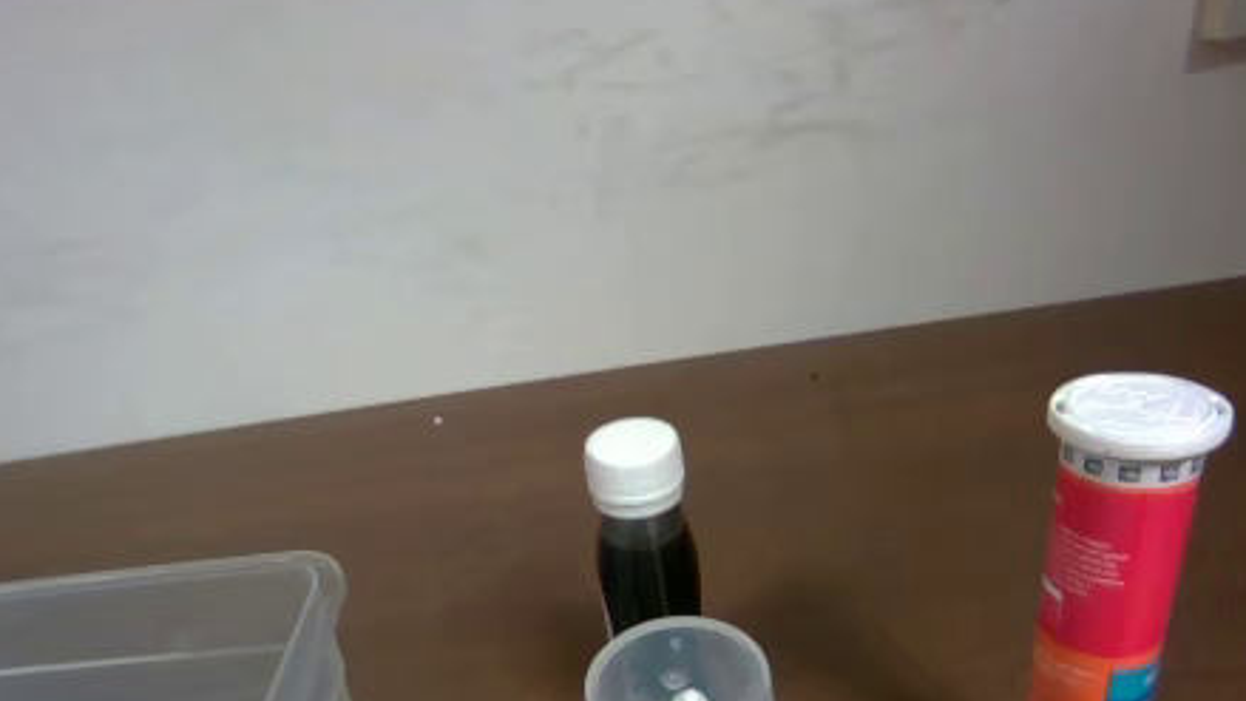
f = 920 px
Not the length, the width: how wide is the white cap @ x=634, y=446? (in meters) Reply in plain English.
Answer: From the image, the width of the white cap @ x=634, y=446 is estimated at 0.030 meters.
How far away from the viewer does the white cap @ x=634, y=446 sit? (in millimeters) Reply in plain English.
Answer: In camera coordinates, the white cap @ x=634, y=446 has a depth of 287 millimeters.
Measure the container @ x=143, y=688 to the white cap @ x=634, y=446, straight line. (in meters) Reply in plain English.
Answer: A string stretched from the container @ x=143, y=688 to the white cap @ x=634, y=446 would measure 0.189 meters.
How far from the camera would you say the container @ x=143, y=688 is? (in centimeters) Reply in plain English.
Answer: From where the picture was taken, the container @ x=143, y=688 is about 32.1 centimeters away.
